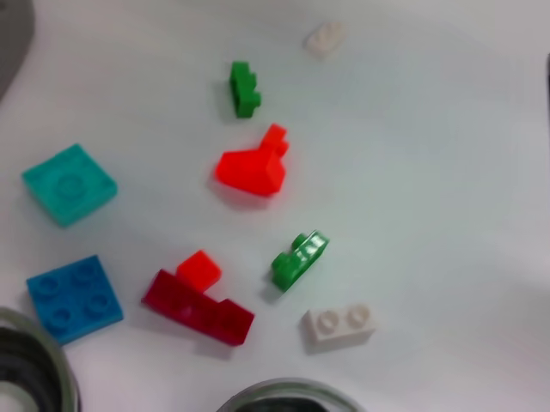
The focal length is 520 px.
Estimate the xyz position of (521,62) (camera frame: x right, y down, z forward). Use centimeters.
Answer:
(19.1, -11.2, 40.1)

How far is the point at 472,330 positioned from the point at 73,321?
0.20 metres

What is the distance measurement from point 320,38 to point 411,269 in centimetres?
17.8

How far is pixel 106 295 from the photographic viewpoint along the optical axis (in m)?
0.23

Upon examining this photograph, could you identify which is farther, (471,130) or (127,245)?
(471,130)

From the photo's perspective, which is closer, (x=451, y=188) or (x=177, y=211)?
(x=177, y=211)

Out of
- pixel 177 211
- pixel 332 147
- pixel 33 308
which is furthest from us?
pixel 332 147

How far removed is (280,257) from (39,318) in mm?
111

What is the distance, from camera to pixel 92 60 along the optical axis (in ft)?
1.03

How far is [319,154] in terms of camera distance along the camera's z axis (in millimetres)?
312

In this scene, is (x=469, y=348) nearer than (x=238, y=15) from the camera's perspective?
Yes

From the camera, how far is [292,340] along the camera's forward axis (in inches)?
9.83

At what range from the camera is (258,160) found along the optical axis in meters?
0.28

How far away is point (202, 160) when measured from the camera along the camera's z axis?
0.29 metres

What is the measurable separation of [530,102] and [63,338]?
34.1 cm

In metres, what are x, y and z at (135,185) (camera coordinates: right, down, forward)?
(-0.070, -0.012, 0.275)

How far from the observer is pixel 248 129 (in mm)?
311

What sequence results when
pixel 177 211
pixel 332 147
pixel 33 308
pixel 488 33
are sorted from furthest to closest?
pixel 488 33 → pixel 332 147 → pixel 177 211 → pixel 33 308

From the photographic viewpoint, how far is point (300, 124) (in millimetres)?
321

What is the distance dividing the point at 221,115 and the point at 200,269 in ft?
0.34

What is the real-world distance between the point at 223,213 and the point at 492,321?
0.501 feet

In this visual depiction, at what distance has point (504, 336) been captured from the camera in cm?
27.5

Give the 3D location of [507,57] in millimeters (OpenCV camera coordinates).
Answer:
(181, -116, 401)
